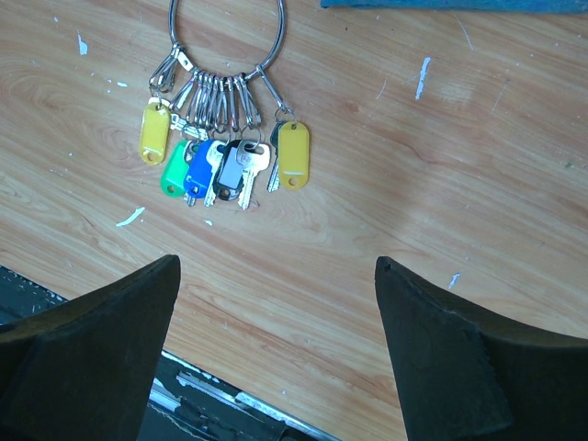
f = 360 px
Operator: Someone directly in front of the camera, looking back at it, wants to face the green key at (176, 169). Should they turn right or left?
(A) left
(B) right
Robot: B
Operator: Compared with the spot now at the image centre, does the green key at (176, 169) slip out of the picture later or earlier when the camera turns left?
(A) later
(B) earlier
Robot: A
